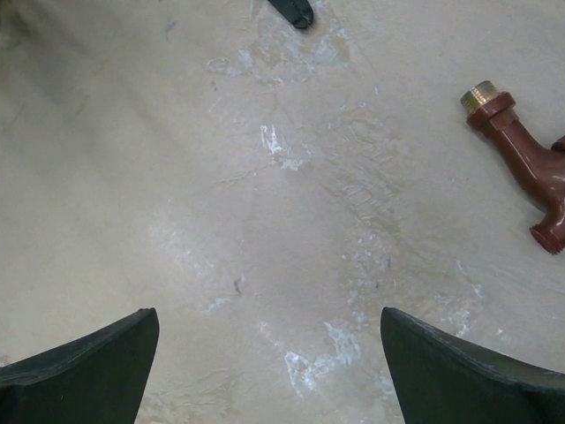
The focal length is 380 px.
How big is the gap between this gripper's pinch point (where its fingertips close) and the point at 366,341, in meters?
0.146

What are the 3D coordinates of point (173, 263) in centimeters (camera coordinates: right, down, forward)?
(-9.0, 4.2, 31.2)

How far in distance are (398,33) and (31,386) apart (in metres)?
0.289

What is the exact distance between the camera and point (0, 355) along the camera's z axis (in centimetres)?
36.2

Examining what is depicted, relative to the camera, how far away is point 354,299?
27.0 cm

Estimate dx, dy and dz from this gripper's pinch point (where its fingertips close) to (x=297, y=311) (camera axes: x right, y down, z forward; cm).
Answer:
(1.7, 3.5, 13.5)

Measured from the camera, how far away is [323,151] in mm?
283

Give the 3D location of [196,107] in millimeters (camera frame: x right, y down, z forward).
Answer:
(-71, -86, 316)

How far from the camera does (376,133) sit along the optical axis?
0.895 feet

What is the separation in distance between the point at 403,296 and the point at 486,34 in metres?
0.183

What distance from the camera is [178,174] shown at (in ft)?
1.039

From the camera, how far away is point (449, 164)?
25.8 cm

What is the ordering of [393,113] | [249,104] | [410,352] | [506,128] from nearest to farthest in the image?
[410,352] → [506,128] → [393,113] → [249,104]

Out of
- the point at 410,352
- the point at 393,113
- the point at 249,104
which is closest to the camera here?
the point at 410,352

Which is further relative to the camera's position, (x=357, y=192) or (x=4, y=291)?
(x=4, y=291)

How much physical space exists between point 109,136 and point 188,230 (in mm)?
117

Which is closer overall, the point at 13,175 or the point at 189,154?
the point at 189,154

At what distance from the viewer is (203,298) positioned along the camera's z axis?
0.994 ft

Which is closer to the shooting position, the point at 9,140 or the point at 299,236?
the point at 299,236

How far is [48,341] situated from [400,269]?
0.318 meters

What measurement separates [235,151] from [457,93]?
164 mm

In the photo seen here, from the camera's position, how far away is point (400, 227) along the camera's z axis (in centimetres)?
26.4

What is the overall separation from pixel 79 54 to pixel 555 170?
0.393 meters

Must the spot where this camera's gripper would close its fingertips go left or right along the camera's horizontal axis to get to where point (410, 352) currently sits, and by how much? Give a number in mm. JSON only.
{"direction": "right", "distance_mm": 43}

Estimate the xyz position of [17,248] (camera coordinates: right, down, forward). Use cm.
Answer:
(-25.9, 3.6, 36.3)

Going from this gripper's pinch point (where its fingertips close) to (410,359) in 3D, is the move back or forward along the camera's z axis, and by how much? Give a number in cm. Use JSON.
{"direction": "back", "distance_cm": 3.6}

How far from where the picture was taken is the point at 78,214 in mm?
344
